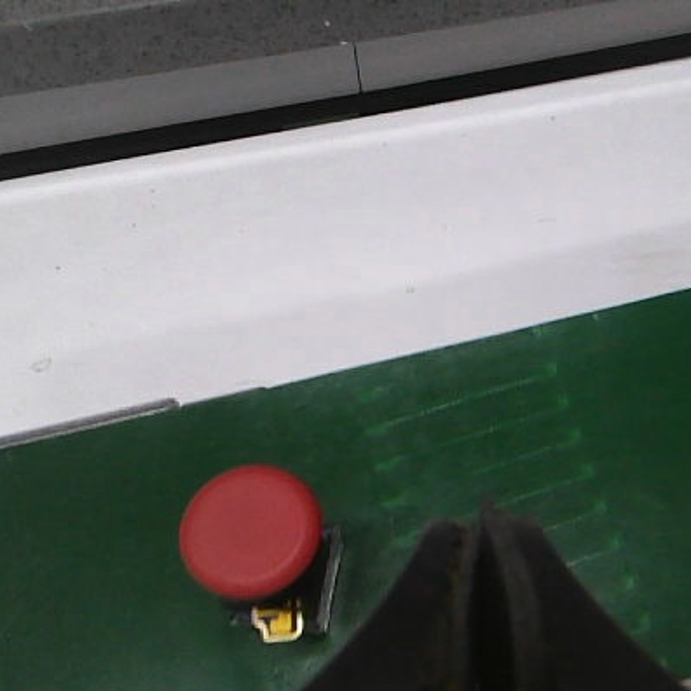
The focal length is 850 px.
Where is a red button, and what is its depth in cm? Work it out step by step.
Pixel: (250, 531)
Opposite edges: (200, 582), (301, 481)
Size in pixels = √((301 − 200)² + (582 − 481)²) = 143 px
Actual size ≈ 4.1 cm
Distance from the camera = focal length × actual size ÷ size in pixels = 850 × 4.1 ÷ 143 = 24.4 cm
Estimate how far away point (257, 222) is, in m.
0.45
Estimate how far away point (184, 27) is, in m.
0.40
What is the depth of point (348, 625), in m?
0.30
